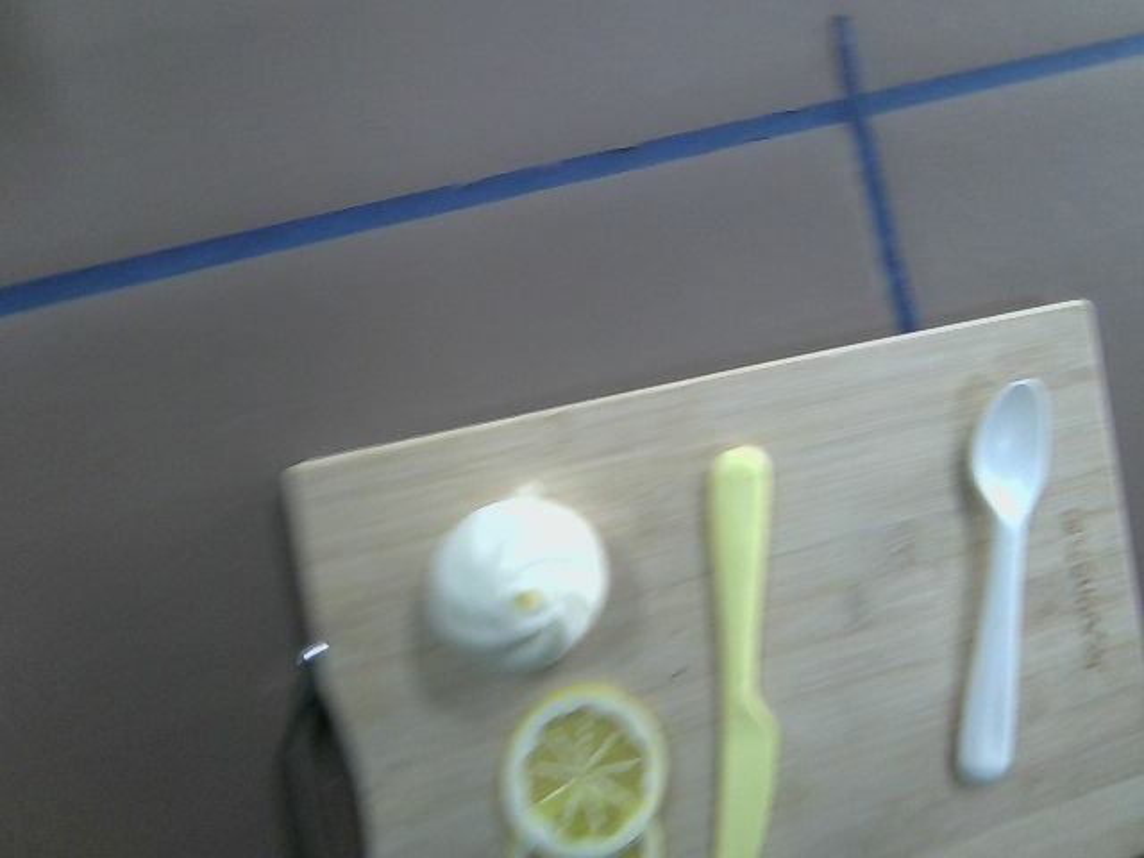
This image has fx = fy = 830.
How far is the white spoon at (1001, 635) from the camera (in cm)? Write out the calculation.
Real size ≈ 16.1 cm
Edges: (995, 779), (1014, 383)
Size in pixels = sqrt((1014 - 995)^2 + (779 - 383)^2) = 396 px
Distance from the camera = focal length * real size / size in pixels = 830 * 16.1 / 396 = 33.7 cm
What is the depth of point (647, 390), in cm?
31.7
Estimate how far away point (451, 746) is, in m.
0.298
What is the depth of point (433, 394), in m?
0.314
